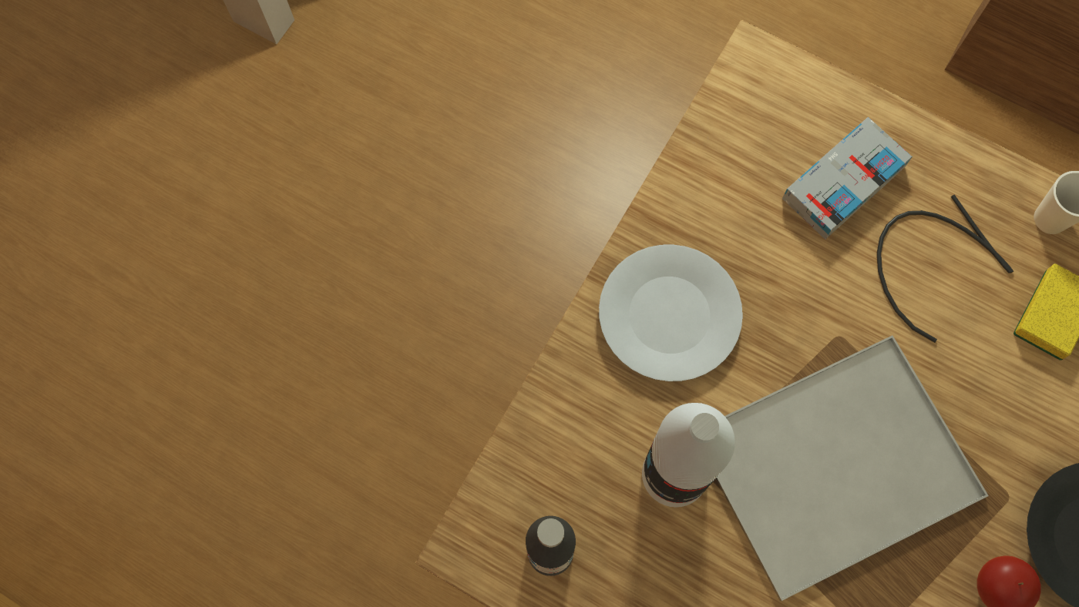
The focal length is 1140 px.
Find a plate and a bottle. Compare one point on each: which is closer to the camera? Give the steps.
Plate: pixel (670, 313), depth ~ 158.8 cm
Bottle: pixel (550, 545), depth ~ 126.9 cm
Comparison: 126.9 < 158.8
Closer to the camera: bottle
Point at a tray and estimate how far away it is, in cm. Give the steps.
Pixel: (842, 467)
Edge pixels: (736, 516), (939, 413)
Apparent span = sqrt((939 - 736)**2 + (516 - 413)**2) = 228 px
Actual span ~ 31.2 cm
Depth = focal length * actual span / apparent span = 1140 * 31.2 / 228 = 156.0 cm
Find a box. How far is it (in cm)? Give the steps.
Pixel: (846, 178)
Edge pixels: (802, 217), (890, 137)
Apparent span = sqrt((890 - 802)**2 + (217 - 137)**2) = 119 px
Actual span ~ 17.5 cm
Depth = focal length * actual span / apparent span = 1140 * 17.5 / 119 = 167.6 cm
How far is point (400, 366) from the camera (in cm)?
255.3
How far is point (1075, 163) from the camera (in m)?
2.691
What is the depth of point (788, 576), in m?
1.478
